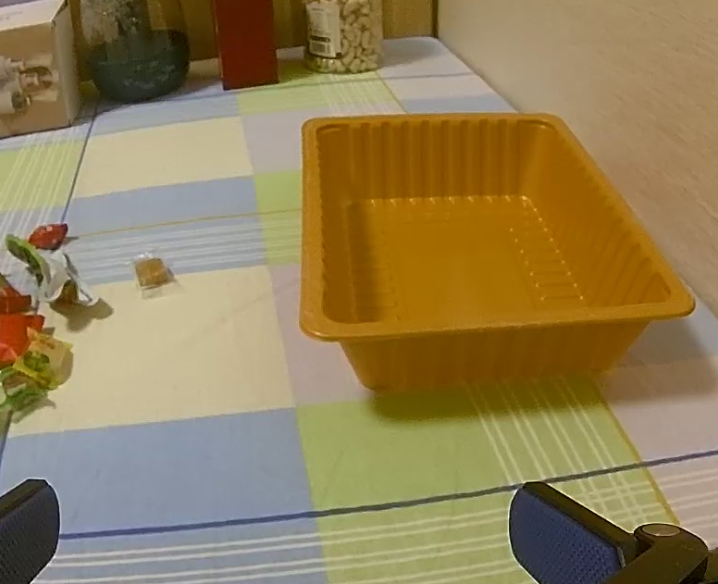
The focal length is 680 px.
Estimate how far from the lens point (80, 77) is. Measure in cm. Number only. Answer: 81.6
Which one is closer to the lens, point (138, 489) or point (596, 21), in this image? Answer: point (138, 489)
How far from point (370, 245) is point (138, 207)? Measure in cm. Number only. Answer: 20.8
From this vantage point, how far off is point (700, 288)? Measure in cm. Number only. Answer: 45.5
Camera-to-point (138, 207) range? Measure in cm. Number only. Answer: 56.9
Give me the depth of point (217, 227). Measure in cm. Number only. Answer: 53.8
